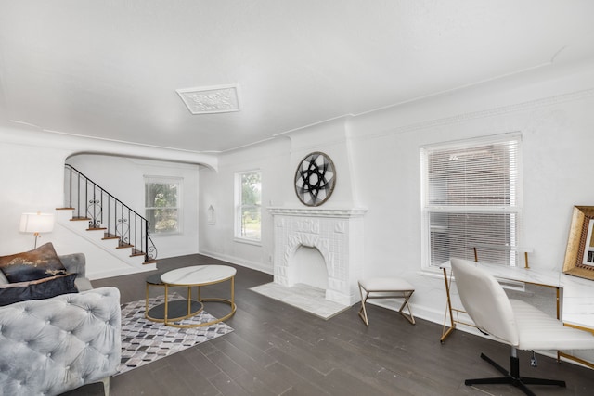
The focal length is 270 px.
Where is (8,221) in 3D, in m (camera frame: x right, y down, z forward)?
(-4.56, 0.37, 4.27)

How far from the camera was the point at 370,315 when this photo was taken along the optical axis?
333 cm

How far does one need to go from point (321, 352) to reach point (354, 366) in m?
0.33

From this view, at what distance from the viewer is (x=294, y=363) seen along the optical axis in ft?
7.73

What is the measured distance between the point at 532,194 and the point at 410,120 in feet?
4.84

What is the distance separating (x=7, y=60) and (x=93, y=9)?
1.27 meters

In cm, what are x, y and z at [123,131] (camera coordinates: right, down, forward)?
(-277, -107, 432)

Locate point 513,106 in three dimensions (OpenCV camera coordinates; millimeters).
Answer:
(2155, -914, 2688)

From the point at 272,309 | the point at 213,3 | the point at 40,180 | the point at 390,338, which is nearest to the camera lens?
the point at 213,3

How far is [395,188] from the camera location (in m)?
3.51

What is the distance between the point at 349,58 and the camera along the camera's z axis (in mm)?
2219

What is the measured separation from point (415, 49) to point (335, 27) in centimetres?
71

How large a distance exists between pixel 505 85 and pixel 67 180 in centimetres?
732

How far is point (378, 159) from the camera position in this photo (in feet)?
12.1

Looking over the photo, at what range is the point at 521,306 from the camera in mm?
2270

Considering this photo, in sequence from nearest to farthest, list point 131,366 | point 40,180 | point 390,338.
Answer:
point 131,366 → point 390,338 → point 40,180

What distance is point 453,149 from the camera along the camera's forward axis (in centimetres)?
314

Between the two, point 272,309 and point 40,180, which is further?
point 40,180

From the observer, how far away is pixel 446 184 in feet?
10.5

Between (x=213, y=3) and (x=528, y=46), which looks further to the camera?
(x=528, y=46)

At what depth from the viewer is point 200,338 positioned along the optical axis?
2785mm

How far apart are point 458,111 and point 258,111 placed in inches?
92.5

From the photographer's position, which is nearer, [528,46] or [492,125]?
[528,46]
